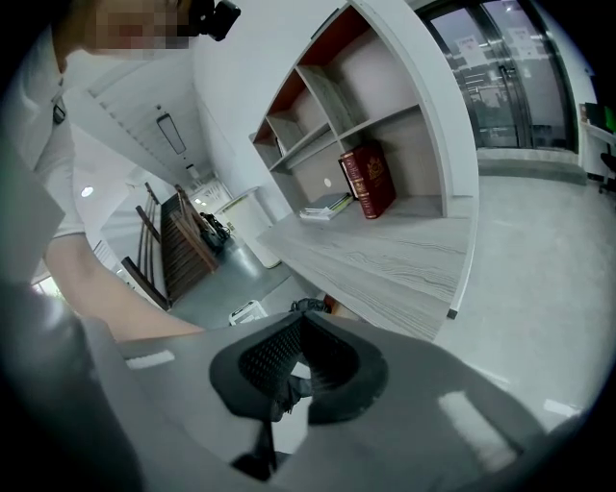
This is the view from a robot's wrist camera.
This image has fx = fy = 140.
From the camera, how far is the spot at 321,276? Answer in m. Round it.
Approximately 0.35m
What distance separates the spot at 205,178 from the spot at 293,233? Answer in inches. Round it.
Approximately 192in
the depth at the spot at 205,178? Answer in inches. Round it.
Approximately 151in
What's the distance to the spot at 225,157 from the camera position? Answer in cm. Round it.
Approximately 204cm
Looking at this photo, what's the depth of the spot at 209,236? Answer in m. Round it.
Approximately 3.44m
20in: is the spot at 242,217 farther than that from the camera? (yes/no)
Yes
